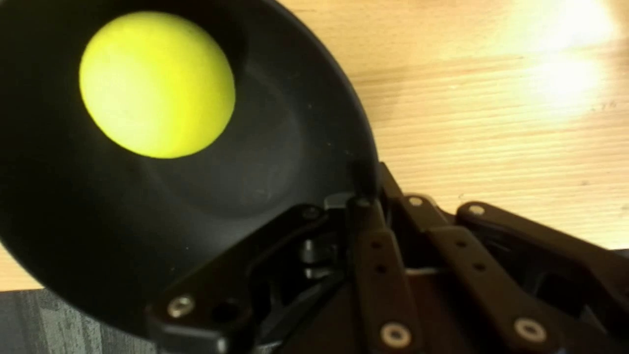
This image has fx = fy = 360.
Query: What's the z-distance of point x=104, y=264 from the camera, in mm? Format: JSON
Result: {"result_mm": 179}
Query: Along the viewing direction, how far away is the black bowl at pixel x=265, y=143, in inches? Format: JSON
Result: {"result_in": 7.7}
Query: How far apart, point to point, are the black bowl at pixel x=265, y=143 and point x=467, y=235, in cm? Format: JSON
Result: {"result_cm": 12.4}
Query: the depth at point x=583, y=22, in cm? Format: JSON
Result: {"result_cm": 16.5}
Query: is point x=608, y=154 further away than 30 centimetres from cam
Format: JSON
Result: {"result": false}
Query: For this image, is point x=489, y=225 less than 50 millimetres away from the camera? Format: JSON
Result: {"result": false}
